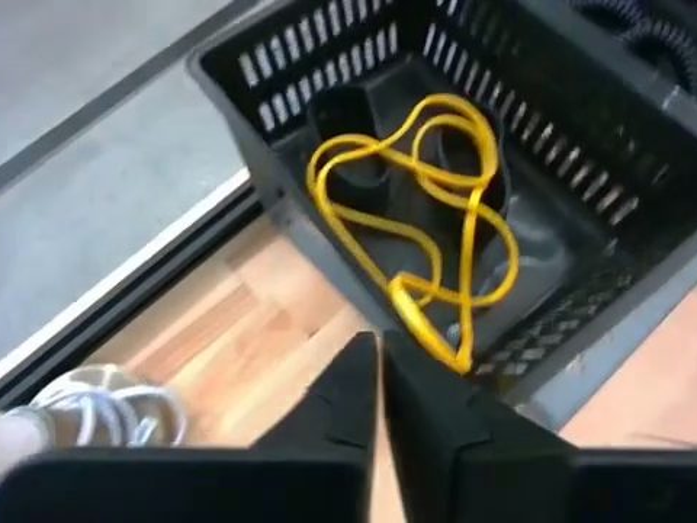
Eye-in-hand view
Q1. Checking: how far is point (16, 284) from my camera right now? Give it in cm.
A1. About 124.4 cm.

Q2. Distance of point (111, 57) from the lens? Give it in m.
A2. Maybe 1.499 m.

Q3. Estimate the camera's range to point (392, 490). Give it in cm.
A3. It's about 27.1 cm away.

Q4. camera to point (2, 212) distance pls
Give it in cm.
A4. Point (2, 212) sits about 133.1 cm away.

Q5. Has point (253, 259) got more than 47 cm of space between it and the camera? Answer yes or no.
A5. No.

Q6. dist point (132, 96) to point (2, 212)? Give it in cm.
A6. Roughly 51.2 cm in a straight line.

